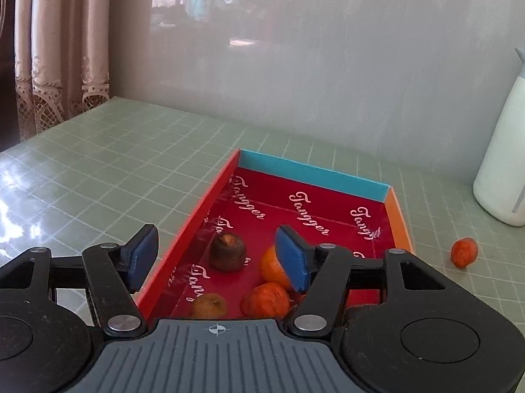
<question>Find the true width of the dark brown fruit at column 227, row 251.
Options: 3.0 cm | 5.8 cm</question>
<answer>3.0 cm</answer>
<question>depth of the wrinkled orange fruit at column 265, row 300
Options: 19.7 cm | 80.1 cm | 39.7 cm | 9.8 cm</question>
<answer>19.7 cm</answer>
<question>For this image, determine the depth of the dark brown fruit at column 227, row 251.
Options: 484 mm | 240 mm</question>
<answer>240 mm</answer>
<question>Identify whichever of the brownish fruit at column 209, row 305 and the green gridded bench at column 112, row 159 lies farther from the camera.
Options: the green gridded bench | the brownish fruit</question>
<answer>the green gridded bench</answer>
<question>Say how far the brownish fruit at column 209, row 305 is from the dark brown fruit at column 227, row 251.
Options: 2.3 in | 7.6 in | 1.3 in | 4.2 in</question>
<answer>2.3 in</answer>
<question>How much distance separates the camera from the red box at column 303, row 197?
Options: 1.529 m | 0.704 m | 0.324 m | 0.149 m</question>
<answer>0.324 m</answer>
